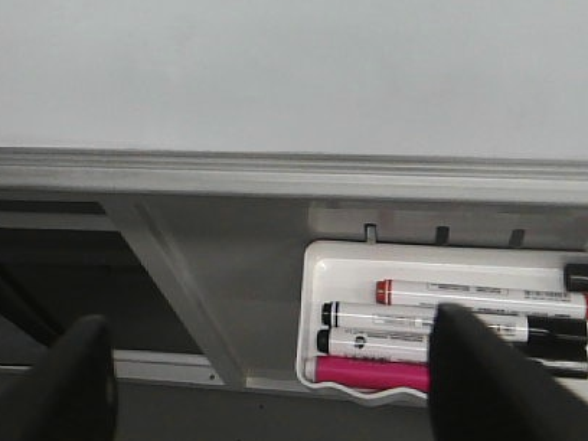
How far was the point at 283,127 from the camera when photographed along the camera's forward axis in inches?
10.97

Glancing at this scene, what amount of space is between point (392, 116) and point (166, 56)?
9.1cm

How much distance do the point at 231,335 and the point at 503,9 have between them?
0.386 m

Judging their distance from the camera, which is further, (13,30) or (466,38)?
(13,30)

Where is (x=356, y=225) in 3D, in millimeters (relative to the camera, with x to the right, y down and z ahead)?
(35, 3, 399)

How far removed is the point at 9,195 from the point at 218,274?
6.60 inches

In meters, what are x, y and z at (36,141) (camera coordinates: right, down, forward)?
(-0.111, -0.034, 0.300)

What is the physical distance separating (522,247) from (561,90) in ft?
0.535

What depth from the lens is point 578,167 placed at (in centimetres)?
26.8

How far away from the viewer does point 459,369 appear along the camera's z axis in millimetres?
102

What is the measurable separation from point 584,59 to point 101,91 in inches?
7.21

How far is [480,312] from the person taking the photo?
0.397 m

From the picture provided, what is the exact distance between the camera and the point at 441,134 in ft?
0.887

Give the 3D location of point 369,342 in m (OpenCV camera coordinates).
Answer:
(0.041, 0.067, 0.396)

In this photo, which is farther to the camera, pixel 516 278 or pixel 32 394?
pixel 516 278

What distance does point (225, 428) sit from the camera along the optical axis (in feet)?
3.492

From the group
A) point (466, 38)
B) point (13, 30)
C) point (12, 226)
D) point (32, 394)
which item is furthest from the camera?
point (12, 226)

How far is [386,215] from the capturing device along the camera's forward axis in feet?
1.256

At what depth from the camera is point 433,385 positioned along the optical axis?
11.6 centimetres

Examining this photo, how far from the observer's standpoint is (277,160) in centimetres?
28.6

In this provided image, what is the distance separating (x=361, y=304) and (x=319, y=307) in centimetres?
2.4

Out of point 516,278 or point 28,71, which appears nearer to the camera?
point 28,71

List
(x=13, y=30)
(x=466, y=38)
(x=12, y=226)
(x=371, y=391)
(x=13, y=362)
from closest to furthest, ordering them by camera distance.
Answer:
(x=466, y=38) < (x=13, y=30) < (x=371, y=391) < (x=12, y=226) < (x=13, y=362)
